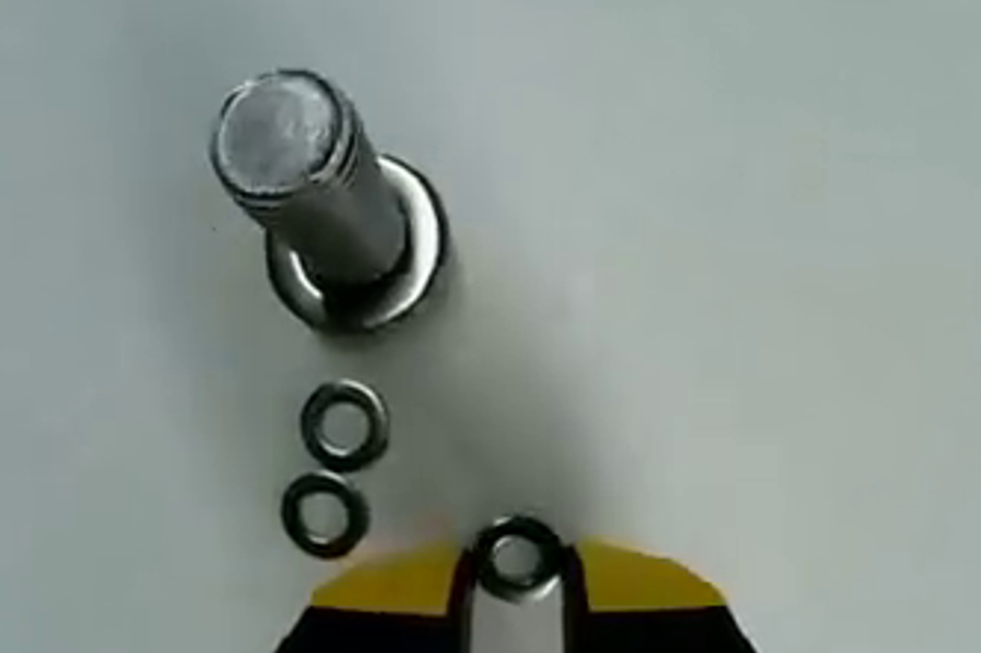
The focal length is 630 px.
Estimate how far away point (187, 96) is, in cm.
13.9
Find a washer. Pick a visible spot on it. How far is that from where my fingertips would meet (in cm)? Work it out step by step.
Where the fingertips would meet: pixel (548, 530), depth ≈ 12.8 cm
Washer: pixel (344, 391), depth ≈ 12.5 cm
Ahead = object depth - fingertip depth = 12.5 - 12.8 = -0.3 cm
Right of the fingertips ≈ -4.3 cm
Down from the fingertips ≈ -3.1 cm
Total distance = sqrt(ahead^2 + right^2 + down^2) = sqrt((-0.3)^2 + (-4.3)^2 + (-3.1)^2) = 5.3 cm
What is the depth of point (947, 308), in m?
0.133
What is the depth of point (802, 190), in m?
0.137
